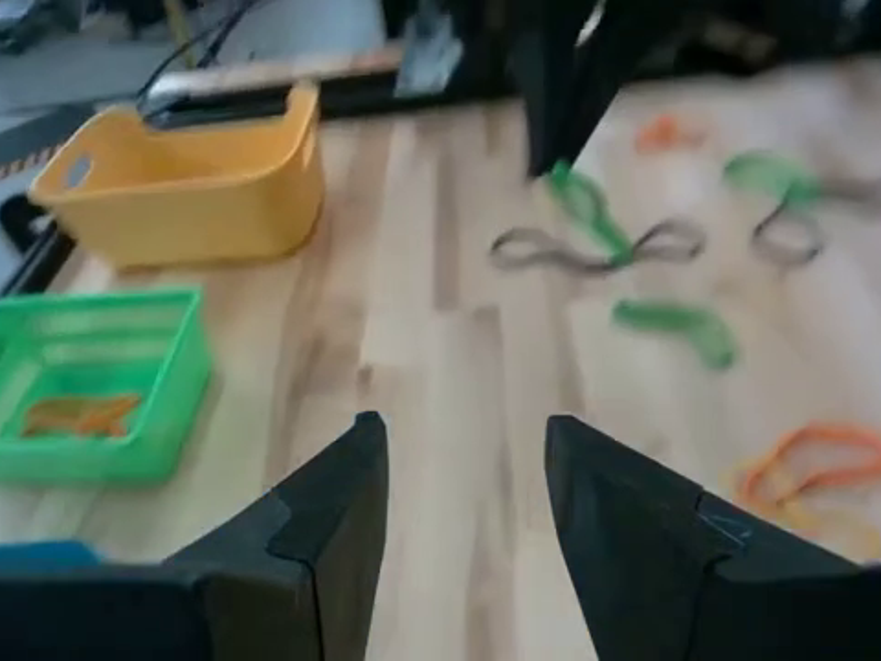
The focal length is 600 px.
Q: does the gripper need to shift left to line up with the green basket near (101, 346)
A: Yes.
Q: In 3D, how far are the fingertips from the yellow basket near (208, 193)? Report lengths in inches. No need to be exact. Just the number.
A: 14
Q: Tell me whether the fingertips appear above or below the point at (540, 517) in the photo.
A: Above.
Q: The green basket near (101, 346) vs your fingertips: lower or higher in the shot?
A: Higher.
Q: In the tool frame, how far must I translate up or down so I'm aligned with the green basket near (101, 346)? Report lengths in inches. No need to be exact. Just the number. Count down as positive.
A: 3
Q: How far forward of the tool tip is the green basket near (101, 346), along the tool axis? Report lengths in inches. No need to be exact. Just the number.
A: 11
